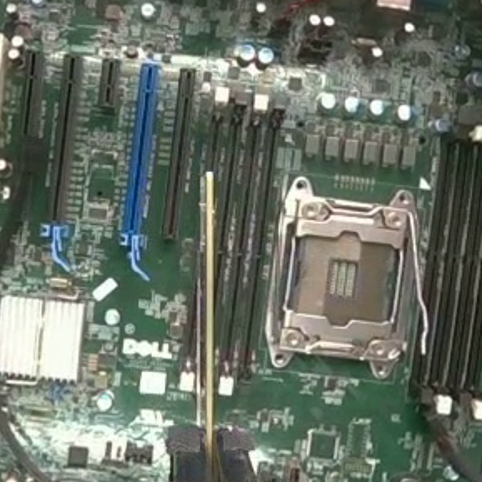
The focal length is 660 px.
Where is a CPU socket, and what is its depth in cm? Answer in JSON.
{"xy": [339, 271], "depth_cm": 35.5}
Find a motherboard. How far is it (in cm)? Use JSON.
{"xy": [354, 129], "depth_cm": 35.4}
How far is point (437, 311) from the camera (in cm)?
35.6
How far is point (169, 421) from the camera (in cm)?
35.9
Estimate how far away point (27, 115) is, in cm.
34.5
